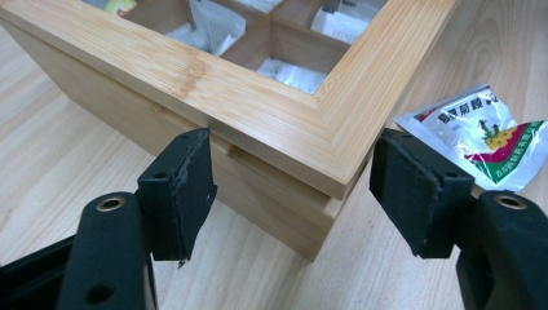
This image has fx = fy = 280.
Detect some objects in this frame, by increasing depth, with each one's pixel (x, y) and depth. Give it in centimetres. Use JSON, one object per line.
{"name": "wooden box", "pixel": [286, 159], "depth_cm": 9.3}
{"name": "white seed packet", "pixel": [306, 80], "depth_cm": 15.4}
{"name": "white seed packet", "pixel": [221, 26], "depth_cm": 16.8}
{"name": "white seed packet", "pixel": [336, 25], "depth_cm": 18.2}
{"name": "clear plastic packet", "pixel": [476, 131], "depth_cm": 18.9}

